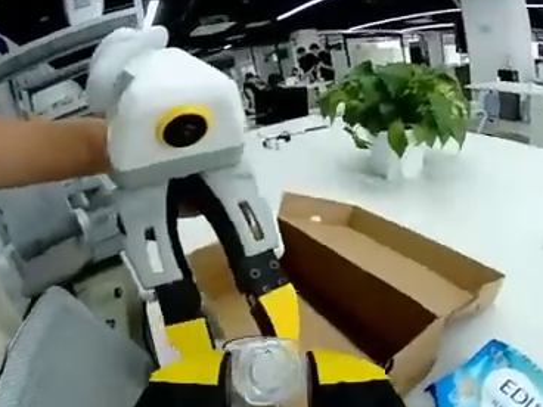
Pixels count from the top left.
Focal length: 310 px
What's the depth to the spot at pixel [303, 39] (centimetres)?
520.0 centimetres
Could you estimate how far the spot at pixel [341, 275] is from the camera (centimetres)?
34.7 centimetres
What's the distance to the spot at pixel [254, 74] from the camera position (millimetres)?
5379 millimetres
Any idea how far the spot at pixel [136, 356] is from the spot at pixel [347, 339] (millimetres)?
259 millimetres
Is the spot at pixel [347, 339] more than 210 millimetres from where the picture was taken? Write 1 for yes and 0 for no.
1
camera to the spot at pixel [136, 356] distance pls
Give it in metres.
0.329 metres
